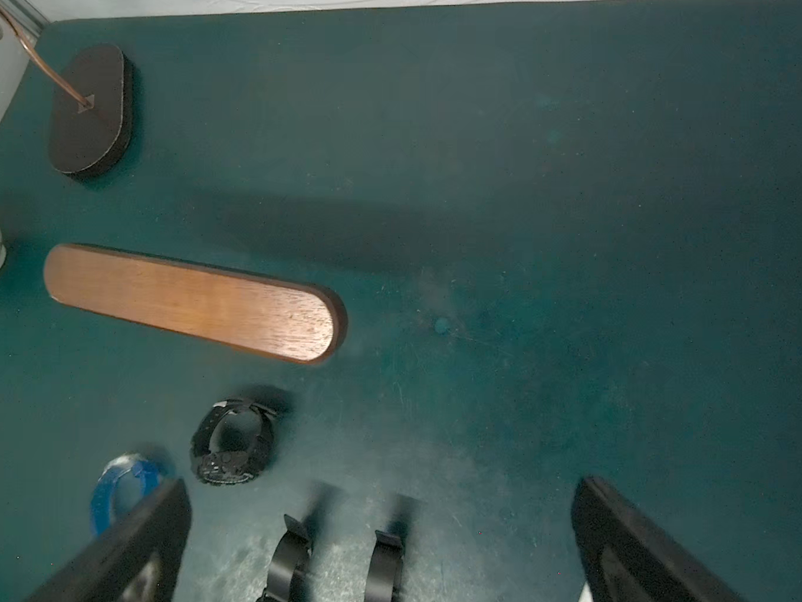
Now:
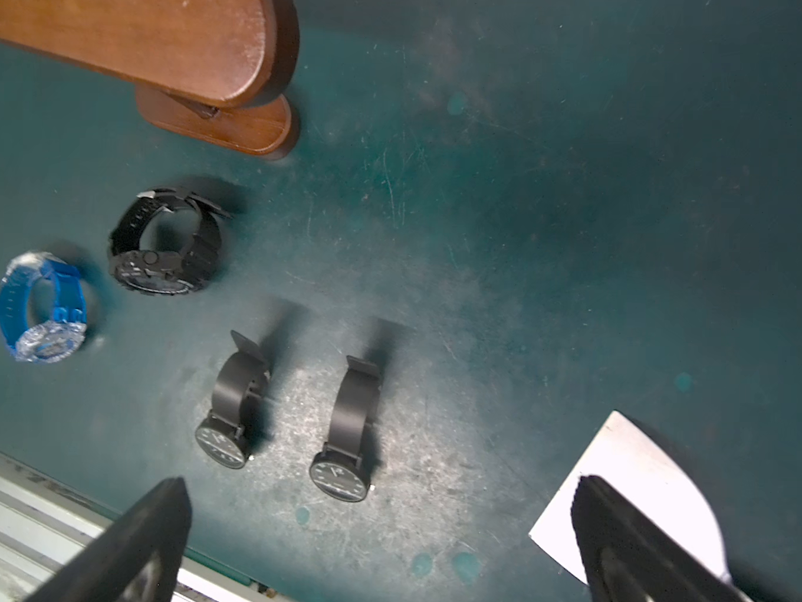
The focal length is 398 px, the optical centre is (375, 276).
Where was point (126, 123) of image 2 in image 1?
[203, 347]
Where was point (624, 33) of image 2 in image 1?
[546, 275]
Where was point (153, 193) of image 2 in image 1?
[225, 403]
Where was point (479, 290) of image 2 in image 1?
[473, 465]
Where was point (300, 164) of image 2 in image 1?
[333, 372]
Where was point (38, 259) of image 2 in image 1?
[130, 460]
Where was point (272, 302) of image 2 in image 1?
[312, 485]
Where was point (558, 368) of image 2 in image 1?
[543, 530]
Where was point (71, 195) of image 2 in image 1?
[156, 403]
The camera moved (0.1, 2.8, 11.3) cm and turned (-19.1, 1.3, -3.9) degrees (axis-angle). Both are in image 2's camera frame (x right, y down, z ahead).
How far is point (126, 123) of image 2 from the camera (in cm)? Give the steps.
Match in image 1: (203, 347)
Lens distortion: small, but non-square pixels can throw off triangulation
Estimated depth ≈ 32.1 cm
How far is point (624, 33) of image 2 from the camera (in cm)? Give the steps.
Match in image 1: (546, 275)
Lens distortion: small, but non-square pixels can throw off triangulation
Estimated depth ≈ 25.0 cm
